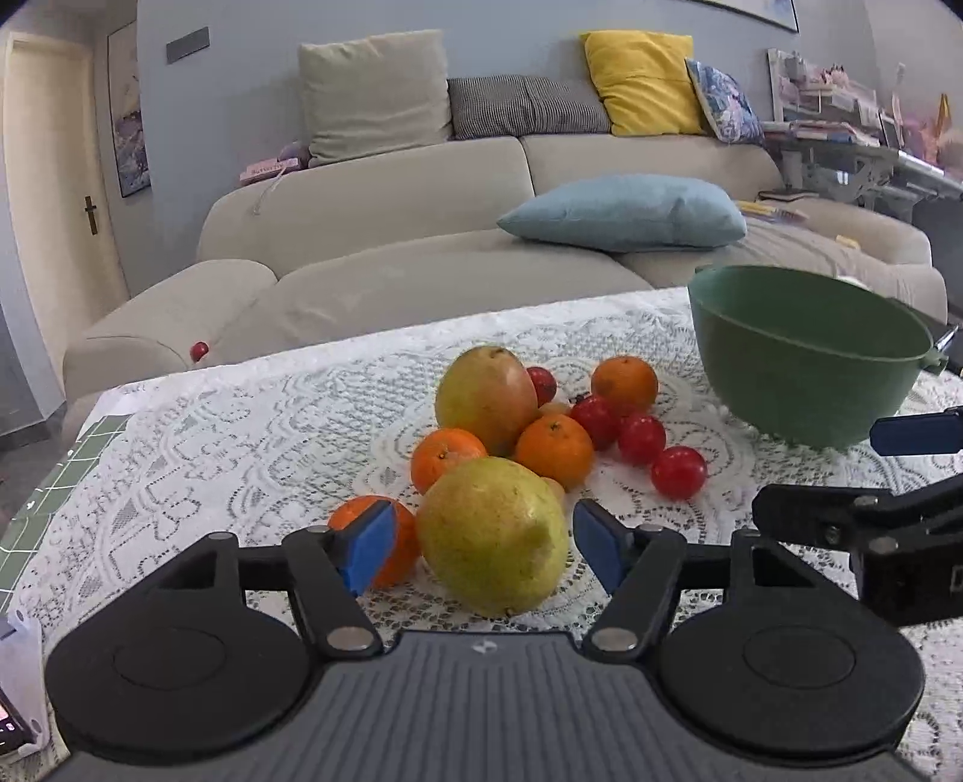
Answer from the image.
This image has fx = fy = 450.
<question>Sorting items by how far they are from the camera, farthest first, does the yellow-green fruit seen at (493, 530) come after the small red fruit seen at (596, 416)?</question>
<answer>Yes</answer>
<question>Suppose a gap were cut just big enough for the yellow-green fruit seen at (493, 530) to drop through. Could the blue cushion seen at (626, 213) be dropped through it?</question>
<answer>No</answer>
<question>If the camera had to face the blue cushion seen at (626, 213) squarely, which way would it rotate, left or right?</question>
<answer>Right</answer>
<question>If claim one is that the yellow-green fruit seen at (493, 530) is narrower than the blue cushion seen at (626, 213) and claim two is that the yellow-green fruit seen at (493, 530) is wider than the blue cushion seen at (626, 213), which is accurate, claim one or claim two?</question>
<answer>Claim one</answer>
<question>If an editor dragged the two together until they overlapped, respecting occlusion by depth, which of the small red fruit seen at (596, 416) or the yellow-green fruit seen at (493, 530) would stay fully visible?</question>
<answer>The yellow-green fruit</answer>
